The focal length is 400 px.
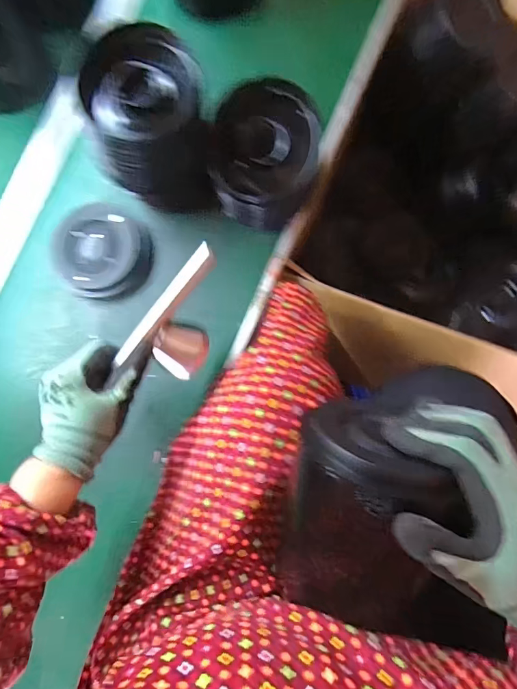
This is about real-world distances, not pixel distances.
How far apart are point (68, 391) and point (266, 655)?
259mm

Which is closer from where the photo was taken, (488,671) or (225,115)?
(488,671)

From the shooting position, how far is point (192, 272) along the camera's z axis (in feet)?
1.26

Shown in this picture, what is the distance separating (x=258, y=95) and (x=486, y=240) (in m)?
0.51

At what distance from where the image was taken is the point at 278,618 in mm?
270

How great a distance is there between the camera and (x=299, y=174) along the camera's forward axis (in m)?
0.45

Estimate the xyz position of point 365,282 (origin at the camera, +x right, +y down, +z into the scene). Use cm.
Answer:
(21.1, -12.2, 78.3)

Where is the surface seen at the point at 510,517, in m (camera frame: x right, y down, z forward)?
(0.156, 0.107, 0.245)

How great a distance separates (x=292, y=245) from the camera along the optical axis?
506 mm

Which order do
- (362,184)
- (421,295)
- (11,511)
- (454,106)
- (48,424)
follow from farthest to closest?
(421,295) → (362,184) → (454,106) → (48,424) → (11,511)

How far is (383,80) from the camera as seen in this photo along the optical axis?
60.3cm

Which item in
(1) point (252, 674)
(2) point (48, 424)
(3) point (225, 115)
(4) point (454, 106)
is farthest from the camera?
(4) point (454, 106)

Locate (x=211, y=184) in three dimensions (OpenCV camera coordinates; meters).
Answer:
(-0.053, -0.181, 0.448)

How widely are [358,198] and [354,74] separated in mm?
224

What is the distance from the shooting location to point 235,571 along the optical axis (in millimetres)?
359

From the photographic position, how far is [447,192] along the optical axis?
2.204 ft

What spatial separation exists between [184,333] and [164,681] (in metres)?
0.27

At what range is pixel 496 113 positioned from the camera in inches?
22.97

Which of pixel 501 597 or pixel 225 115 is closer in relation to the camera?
pixel 501 597

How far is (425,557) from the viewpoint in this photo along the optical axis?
23.4cm

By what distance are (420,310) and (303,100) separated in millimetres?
510

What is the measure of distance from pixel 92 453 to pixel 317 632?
0.770 feet

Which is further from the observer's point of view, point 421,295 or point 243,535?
point 421,295
